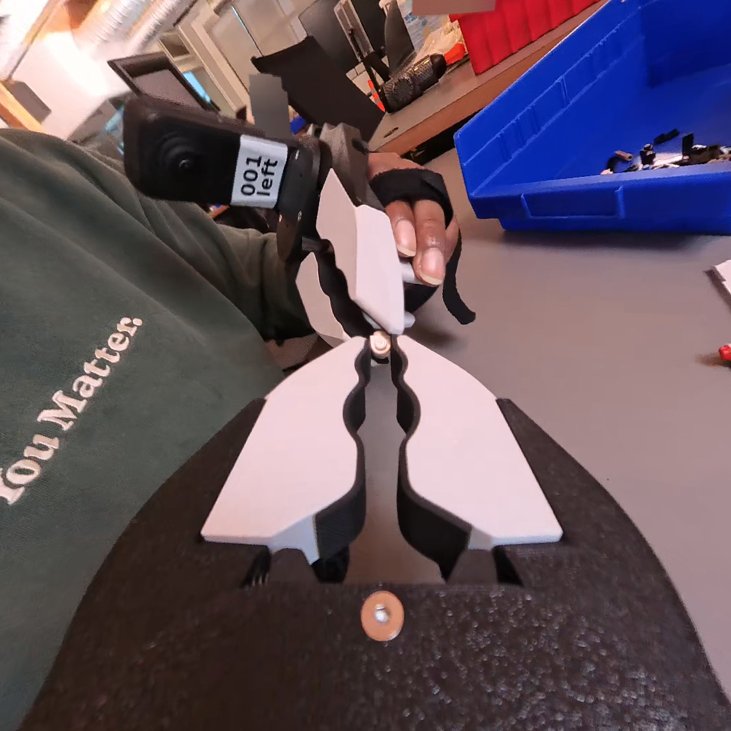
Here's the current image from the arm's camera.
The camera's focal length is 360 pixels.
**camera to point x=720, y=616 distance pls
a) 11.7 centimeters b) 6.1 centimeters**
a

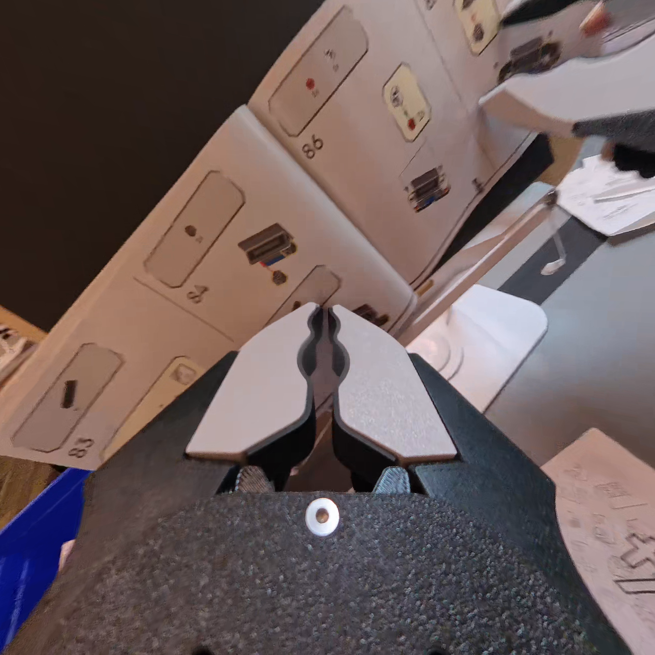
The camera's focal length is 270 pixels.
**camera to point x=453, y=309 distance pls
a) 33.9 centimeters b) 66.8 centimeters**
a

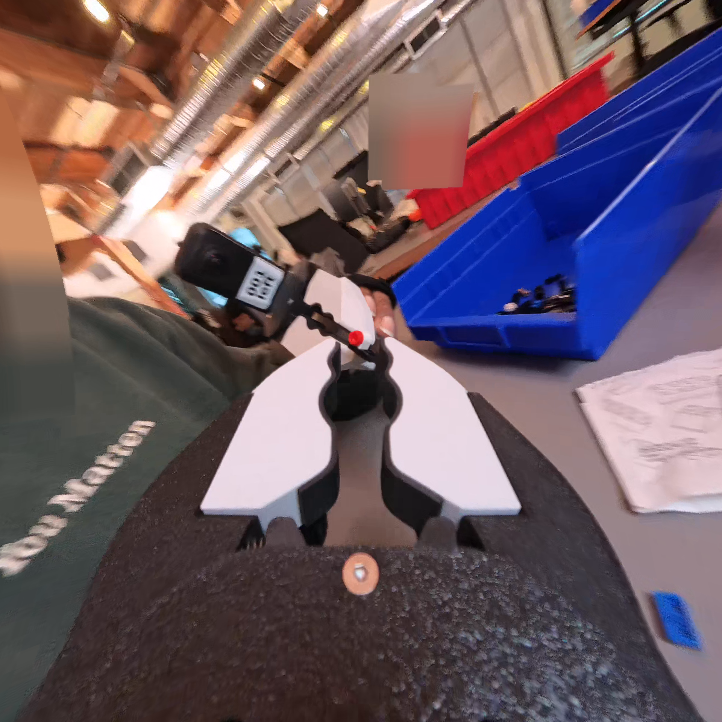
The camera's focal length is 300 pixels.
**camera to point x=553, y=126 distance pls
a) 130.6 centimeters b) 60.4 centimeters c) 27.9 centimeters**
b

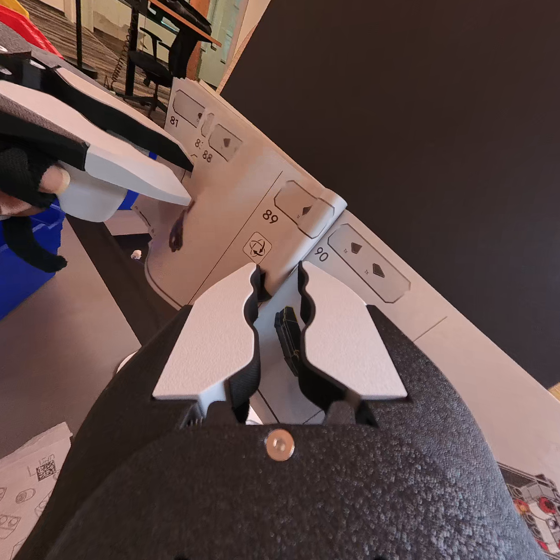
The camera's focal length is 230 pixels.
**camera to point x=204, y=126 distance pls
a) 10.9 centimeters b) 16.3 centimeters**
b

